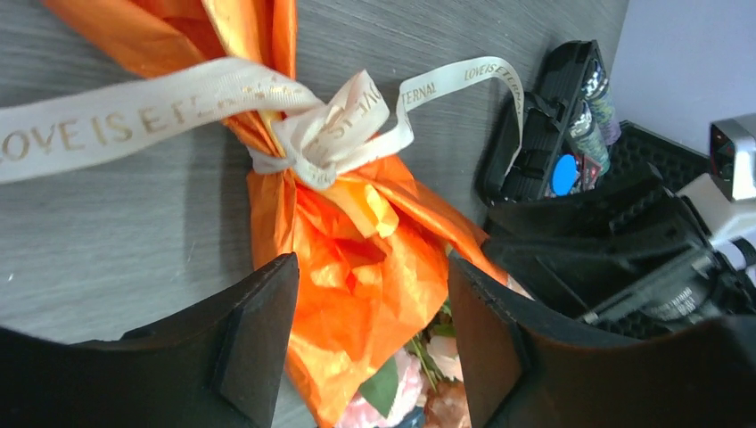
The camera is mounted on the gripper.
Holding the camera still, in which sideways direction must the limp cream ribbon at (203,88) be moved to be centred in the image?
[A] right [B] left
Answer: A
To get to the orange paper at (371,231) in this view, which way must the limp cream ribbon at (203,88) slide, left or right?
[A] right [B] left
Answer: A
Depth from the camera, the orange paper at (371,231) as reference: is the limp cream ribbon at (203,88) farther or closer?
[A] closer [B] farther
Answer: A
